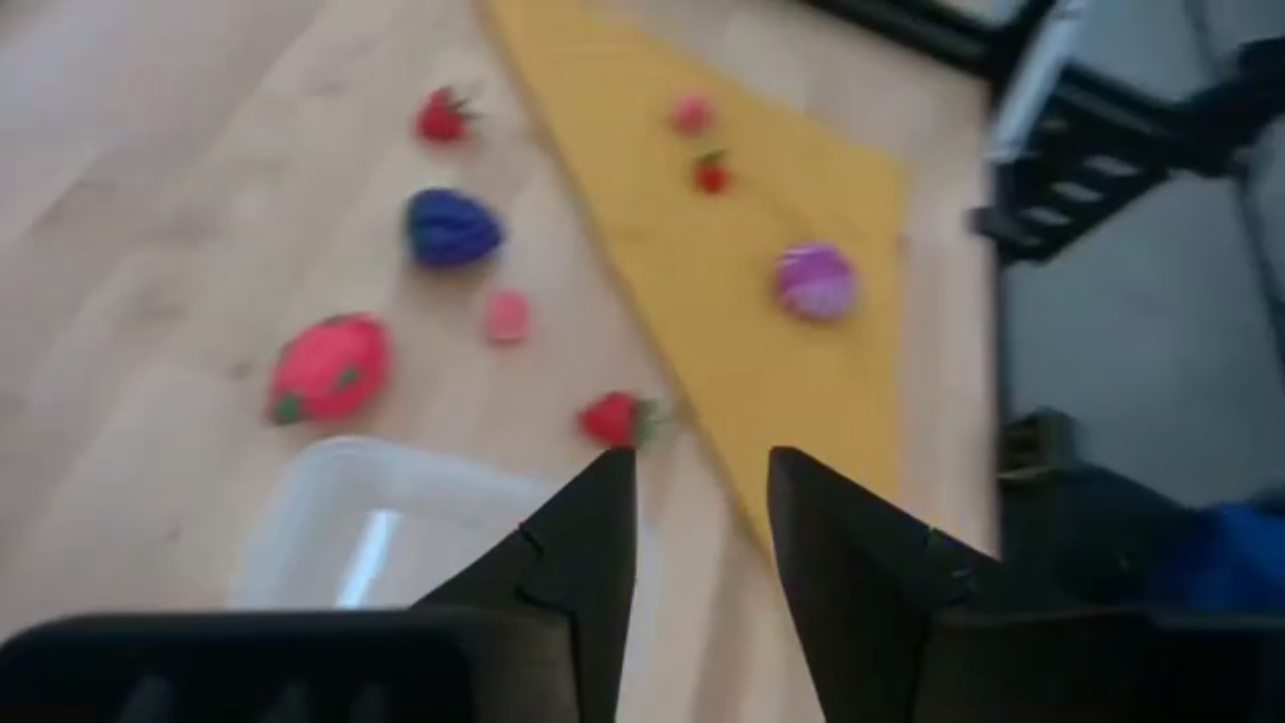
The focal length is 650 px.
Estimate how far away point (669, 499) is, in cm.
38.4
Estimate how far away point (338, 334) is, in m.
0.332
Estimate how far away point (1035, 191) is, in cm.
74.6
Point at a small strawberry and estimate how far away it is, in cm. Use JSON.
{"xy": [711, 171], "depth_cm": 48.2}
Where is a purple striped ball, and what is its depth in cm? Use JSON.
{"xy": [814, 270], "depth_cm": 43.8}
